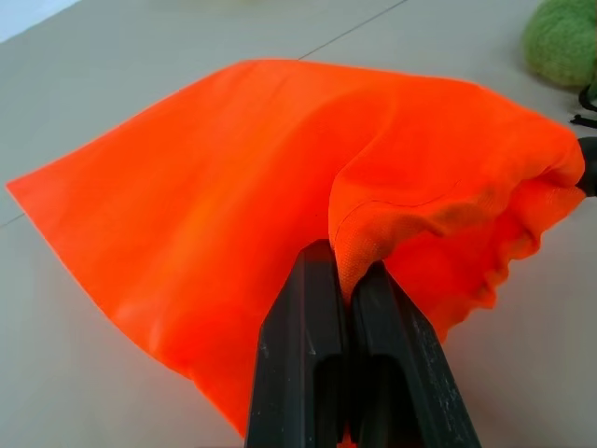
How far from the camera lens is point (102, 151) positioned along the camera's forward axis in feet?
0.625

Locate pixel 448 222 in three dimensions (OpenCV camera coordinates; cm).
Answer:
(3.3, -0.1, 8.1)

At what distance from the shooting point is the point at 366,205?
0.253 feet

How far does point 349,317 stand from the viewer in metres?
0.068

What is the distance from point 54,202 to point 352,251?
170 millimetres

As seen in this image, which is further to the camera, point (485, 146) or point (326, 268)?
point (485, 146)

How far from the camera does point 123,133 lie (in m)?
0.196

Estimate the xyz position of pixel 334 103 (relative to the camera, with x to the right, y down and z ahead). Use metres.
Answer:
(0.012, -0.041, 0.124)

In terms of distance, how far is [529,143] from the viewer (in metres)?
0.090

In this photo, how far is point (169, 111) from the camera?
0.195 meters

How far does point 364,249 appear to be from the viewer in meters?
0.071

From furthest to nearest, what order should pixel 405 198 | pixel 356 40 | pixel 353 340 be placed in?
pixel 356 40 → pixel 405 198 → pixel 353 340

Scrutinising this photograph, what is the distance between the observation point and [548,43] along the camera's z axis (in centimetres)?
16.1

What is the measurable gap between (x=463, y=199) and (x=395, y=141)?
0.028 m

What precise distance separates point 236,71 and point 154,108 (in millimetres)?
49

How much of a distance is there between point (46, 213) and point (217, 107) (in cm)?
9.9

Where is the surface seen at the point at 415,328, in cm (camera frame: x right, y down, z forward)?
(2.0, 1.8, 6.4)

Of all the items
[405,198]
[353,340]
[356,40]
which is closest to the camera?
[353,340]

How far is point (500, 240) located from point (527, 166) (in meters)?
0.026

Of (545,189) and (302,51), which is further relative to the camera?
(302,51)

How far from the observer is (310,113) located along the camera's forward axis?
0.419 ft

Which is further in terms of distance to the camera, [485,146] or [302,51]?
[302,51]
